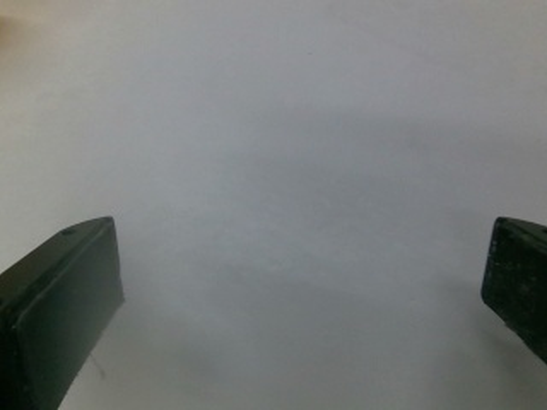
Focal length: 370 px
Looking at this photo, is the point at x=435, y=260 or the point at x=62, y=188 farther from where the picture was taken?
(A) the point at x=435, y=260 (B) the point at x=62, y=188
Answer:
(B)
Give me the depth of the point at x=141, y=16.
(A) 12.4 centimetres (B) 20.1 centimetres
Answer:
(B)
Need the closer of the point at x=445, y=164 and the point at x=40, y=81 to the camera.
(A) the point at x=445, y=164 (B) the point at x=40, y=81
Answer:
(A)
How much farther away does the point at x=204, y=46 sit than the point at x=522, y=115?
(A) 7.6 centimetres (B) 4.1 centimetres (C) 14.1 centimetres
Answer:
(B)
